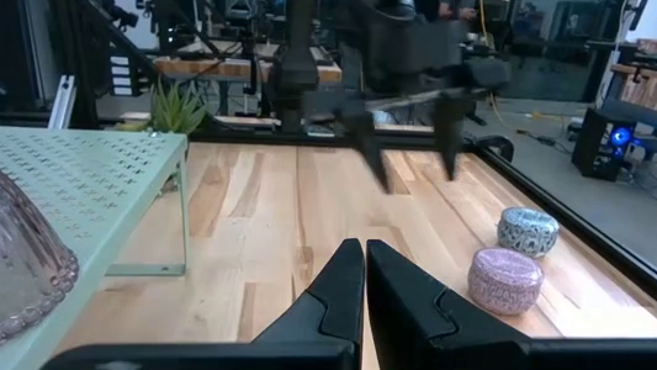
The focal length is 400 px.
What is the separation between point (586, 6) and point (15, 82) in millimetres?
5270

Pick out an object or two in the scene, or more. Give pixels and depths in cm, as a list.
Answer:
- lilac holder (506, 279): 34.2 cm
- pale-blue holder (526, 231): 43.3 cm

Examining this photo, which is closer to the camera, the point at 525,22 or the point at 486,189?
the point at 486,189

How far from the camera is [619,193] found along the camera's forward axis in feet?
9.368

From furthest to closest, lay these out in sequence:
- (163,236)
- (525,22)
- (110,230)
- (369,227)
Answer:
(525,22) > (369,227) > (163,236) > (110,230)

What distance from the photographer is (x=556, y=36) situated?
14.642ft

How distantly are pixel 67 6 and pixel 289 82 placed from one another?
360 millimetres

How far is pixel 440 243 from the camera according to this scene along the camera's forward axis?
46.7 cm

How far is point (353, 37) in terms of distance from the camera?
1.188 ft

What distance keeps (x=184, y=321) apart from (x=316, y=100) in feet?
0.687

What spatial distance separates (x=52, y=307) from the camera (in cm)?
14.3

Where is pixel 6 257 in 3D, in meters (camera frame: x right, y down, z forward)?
(-0.107, 0.024, 0.133)

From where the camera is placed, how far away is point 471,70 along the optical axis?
13.59 inches

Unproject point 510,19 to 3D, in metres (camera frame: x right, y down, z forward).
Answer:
(2.086, -1.894, 4.575)

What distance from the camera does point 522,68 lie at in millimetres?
4833

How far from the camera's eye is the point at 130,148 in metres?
0.295

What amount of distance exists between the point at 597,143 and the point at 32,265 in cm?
364.8

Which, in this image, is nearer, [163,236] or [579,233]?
[163,236]
